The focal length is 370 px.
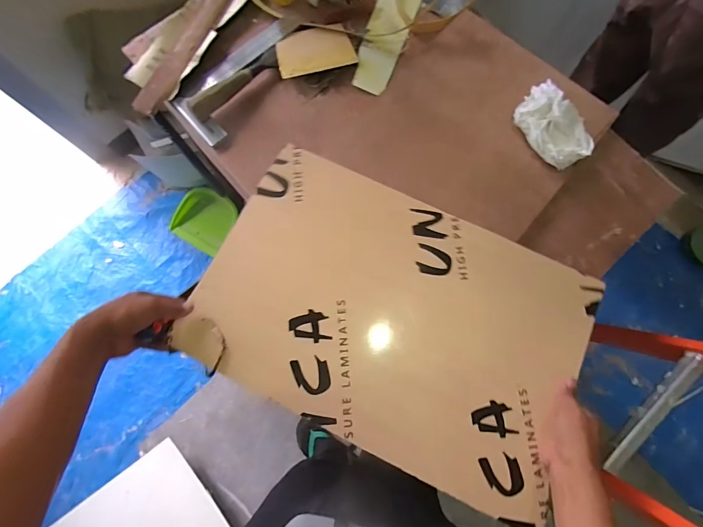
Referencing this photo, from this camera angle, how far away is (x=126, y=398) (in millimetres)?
1286

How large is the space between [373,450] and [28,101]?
1392mm

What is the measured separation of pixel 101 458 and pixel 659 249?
220.2 centimetres

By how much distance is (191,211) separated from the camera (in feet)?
4.73

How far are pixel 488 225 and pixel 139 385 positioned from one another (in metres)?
1.29

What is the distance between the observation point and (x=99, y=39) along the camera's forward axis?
1.07 meters

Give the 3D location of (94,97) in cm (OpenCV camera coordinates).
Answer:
(-75.4, -48.8, 109.2)

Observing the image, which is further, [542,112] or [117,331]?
[542,112]

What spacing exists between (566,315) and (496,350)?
0.404ft

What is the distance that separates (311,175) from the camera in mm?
629

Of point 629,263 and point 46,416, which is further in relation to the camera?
point 629,263

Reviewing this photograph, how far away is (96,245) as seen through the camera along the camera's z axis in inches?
55.33

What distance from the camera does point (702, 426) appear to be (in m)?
1.31

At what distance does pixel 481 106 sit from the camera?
26.67 inches

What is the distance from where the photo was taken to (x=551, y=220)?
0.66 meters

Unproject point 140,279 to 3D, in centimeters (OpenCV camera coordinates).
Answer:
(-78.0, 5.9, 137.6)

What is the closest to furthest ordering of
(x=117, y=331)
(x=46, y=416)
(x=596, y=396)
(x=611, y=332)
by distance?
(x=46, y=416) < (x=117, y=331) < (x=611, y=332) < (x=596, y=396)

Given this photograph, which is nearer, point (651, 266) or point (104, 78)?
point (104, 78)

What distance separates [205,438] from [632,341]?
4.245 feet

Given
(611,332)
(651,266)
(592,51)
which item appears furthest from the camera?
(651,266)

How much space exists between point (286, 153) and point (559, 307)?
0.51 meters

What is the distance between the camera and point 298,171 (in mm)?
631

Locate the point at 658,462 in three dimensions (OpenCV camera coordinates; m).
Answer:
(1.082, 0.700, 1.310)
